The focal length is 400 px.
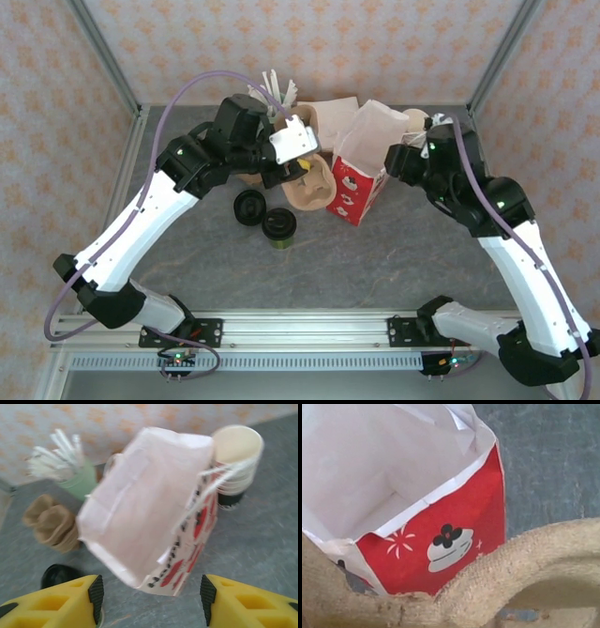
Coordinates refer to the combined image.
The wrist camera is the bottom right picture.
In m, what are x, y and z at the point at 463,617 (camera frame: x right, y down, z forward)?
(0.002, 0.017, 0.069)

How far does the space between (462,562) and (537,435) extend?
1.042ft

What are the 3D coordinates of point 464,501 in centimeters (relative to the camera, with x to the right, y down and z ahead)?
(0.8, -0.9, 26.1)

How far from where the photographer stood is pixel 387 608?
2.63 inches

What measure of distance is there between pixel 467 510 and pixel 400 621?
20.4cm

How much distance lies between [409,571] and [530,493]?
11.57 inches

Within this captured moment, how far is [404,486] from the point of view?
496 mm

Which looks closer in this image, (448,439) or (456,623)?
(456,623)

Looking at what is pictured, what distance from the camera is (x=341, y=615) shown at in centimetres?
6.5

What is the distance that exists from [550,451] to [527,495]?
72mm

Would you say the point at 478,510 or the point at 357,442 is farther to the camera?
the point at 357,442

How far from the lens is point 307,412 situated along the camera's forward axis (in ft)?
1.22

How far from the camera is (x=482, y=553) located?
0.32 m

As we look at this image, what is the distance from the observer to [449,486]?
248 mm

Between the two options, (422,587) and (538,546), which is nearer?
(538,546)

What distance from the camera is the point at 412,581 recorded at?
0.28 metres

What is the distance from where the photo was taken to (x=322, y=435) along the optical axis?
401mm
